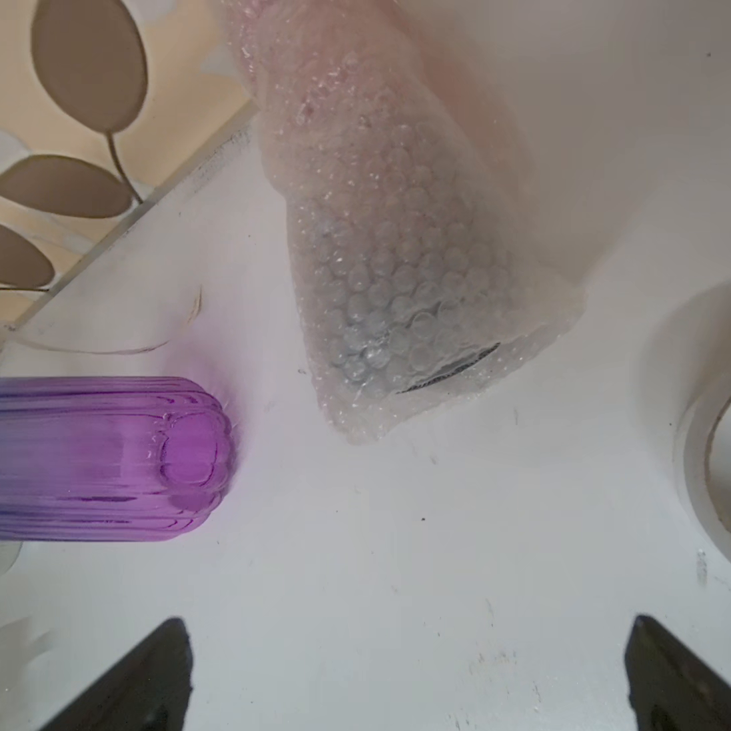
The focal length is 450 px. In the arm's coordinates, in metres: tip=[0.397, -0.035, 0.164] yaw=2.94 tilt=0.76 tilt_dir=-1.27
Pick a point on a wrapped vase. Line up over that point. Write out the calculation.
Wrapped vase: pixel (394, 276)
Spot straight below the gripper: (520, 553)
Error right in the picture ≈ -0.025 m
Error up in the picture ≈ 0.102 m
Picture right, in the arm's axes = (cos(yaw), sin(yaw)) = (cos(2.94), sin(2.94)) = (-0.980, 0.200)
Picture up, in the arm's axes = (-sin(yaw), cos(yaw)) = (-0.200, -0.980)
Move = error right × picture right + error up × picture up = -0.025 × (-0.980, 0.200) + 0.102 × (-0.200, -0.980) = (0.004, -0.105) m
Target = tip + move = (0.397, -0.035) + (0.004, -0.105) = (0.401, -0.140) m
Length of the move = √(0.004² + (-0.105)²) = 0.105 m
Lined up before the move (within 0.02 m)? 0.105 ≥ 0.02, so no
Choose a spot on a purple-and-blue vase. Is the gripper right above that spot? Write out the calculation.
Purple-and-blue vase: pixel (28, 462)
Spot straight below the gripper: (520, 553)
Error right in the picture ≈ -0.211 m
Error up in the picture ≈ 0.039 m
Picture right, in the arm's axes = (cos(yaw), sin(yaw)) = (cos(2.94), sin(2.94)) = (-0.980, 0.200)
Picture up, in the arm's axes = (-sin(yaw), cos(yaw)) = (-0.200, -0.980)
Move = error right × picture right + error up × picture up = -0.211 × (-0.980, 0.200) + 0.039 × (-0.200, -0.980) = (0.199, -0.080) m
Target = tip + move = (0.397, -0.035) + (0.199, -0.080) = (0.596, -0.115) m
Length of the move = √(0.199² + (-0.080)²) = 0.214 m
Lined up (within 0.02 m)? 0.214 ≥ 0.02, so no
